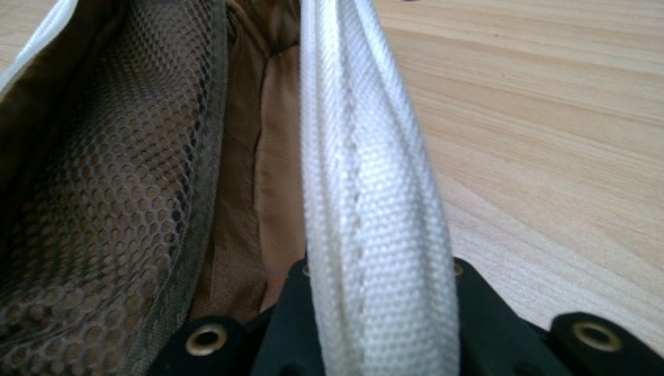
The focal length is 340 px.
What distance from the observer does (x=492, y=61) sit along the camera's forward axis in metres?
0.194

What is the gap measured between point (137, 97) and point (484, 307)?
0.309 feet

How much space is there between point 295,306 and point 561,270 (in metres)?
0.116

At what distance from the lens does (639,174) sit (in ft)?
0.472

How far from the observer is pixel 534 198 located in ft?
0.480

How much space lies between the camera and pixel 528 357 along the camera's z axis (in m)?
0.049

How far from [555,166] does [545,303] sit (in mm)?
63

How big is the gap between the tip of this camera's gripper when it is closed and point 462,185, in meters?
0.067

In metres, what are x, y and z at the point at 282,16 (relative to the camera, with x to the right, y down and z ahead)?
(-0.028, -0.098, 0.194)

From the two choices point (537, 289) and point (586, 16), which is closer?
point (537, 289)

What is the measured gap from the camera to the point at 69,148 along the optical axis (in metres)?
0.077

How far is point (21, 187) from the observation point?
2.75 inches

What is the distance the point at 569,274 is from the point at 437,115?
94 millimetres

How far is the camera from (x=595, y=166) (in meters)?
0.149

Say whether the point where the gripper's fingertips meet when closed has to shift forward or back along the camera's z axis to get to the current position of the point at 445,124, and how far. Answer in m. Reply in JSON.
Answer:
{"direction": "forward", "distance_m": 0.063}

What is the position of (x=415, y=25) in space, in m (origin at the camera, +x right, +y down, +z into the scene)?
(0.055, -0.106, 0.222)

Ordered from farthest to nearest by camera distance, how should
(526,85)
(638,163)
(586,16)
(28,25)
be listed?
1. (28,25)
2. (586,16)
3. (526,85)
4. (638,163)

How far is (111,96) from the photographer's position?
0.087m

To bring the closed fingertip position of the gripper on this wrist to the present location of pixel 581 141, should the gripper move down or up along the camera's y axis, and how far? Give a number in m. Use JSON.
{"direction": "up", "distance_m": 0.028}

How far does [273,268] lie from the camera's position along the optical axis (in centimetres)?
12.2

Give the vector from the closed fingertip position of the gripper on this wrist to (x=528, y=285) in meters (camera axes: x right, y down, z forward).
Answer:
(0.066, 0.031, 0.016)

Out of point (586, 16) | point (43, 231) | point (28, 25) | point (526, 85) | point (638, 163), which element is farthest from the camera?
point (28, 25)

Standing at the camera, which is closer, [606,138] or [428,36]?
[606,138]

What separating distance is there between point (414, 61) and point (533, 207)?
109 millimetres

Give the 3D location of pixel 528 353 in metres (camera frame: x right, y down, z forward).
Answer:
(0.029, 0.024, 0.050)

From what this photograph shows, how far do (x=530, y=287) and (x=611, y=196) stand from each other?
56 mm

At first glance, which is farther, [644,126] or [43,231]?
[644,126]
